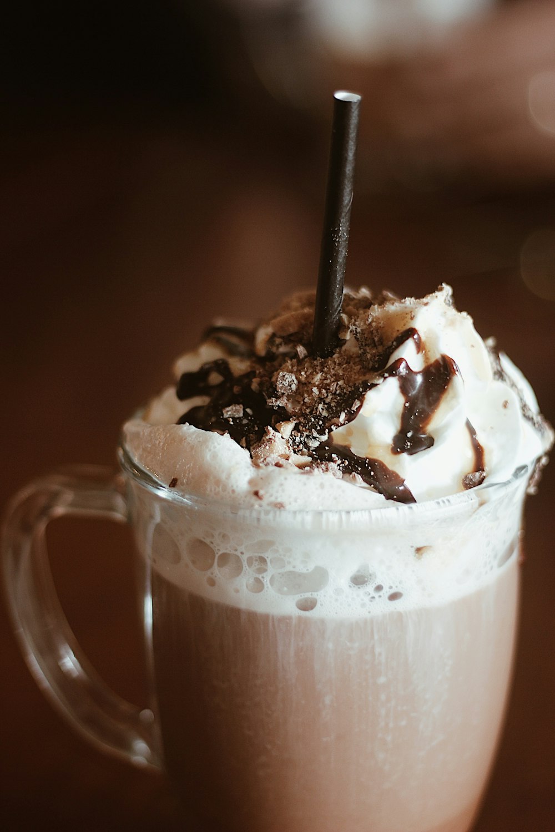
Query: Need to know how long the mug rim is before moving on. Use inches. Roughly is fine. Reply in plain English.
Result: Along its longest axis, the mug rim measures 3 inches.
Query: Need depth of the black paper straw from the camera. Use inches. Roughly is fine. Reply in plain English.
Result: The black paper straw lies at roughly 11 inches from the camera.
